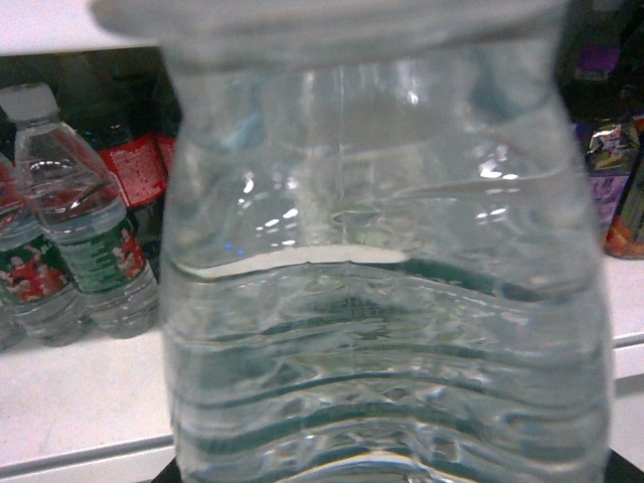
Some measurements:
Query: Find the real distance, not the image one, between the spot at 97,371 and the spot at 90,303. Report lengths in mm.
Result: 62mm
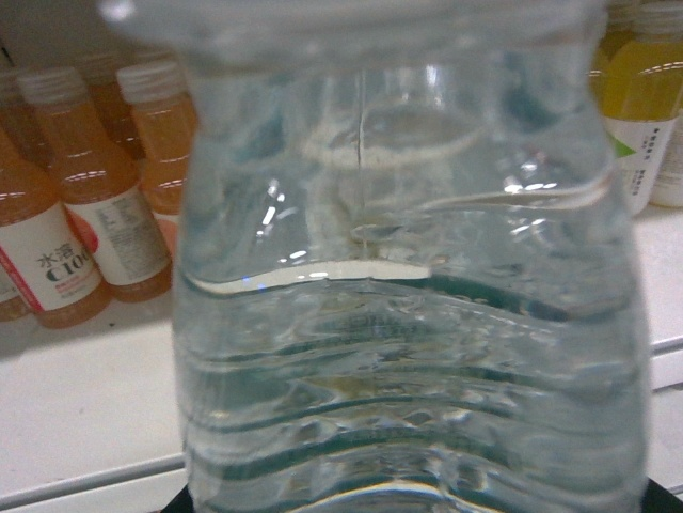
Query: Find the real distance, not the image one, between the spot at 179,106 and the spot at 155,383. Report lengths in mm.
Result: 196mm
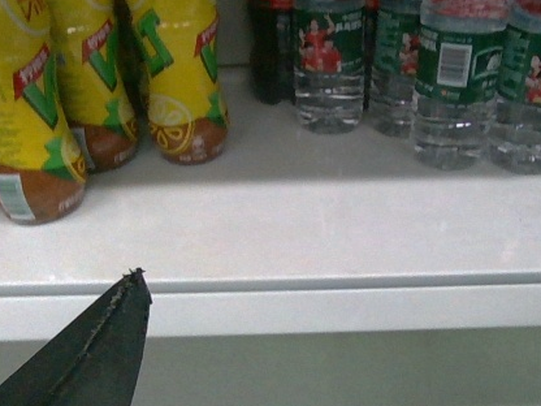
Query: Find the real distance, not the image one, between the spot at 288,27 and the spot at 14,168. Report lengths in mm.
Result: 266mm
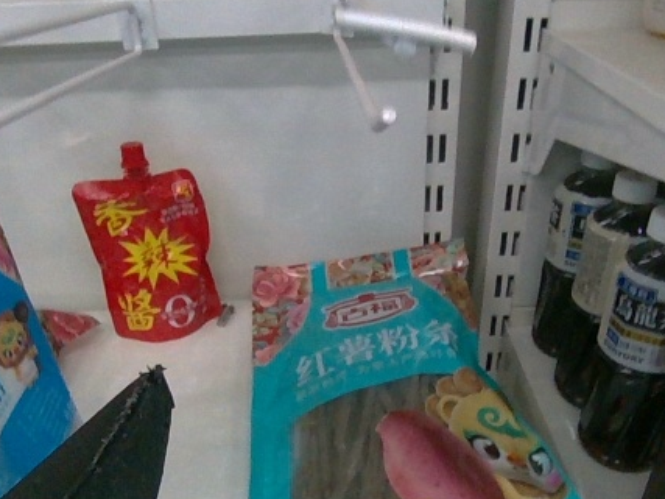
Query: Find the real distance, not the image one, between the red pouch near 150,259 and the teal snack bag near 422,477. Report lengths in mm.
Result: 297mm
